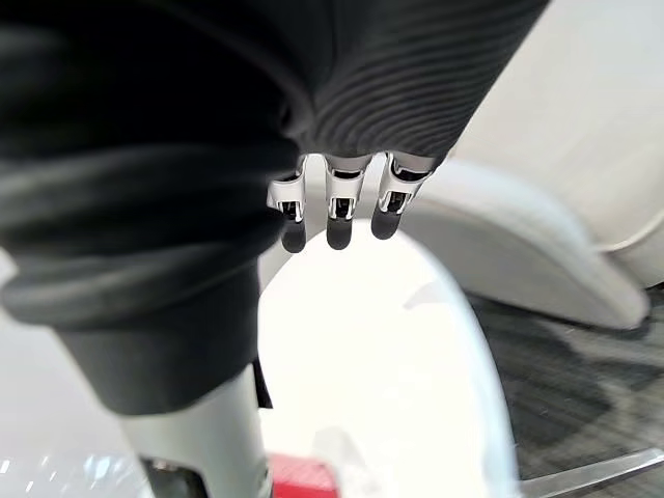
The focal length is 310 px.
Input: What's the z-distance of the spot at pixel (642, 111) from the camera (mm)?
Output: 307 millimeters
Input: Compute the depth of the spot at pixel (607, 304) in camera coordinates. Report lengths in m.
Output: 0.395 meters
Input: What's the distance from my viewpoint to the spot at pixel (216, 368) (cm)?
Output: 6.2 centimeters
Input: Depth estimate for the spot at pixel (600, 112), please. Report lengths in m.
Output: 0.336 meters
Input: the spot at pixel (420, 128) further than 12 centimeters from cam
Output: no
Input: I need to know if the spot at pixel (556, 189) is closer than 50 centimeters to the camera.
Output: yes
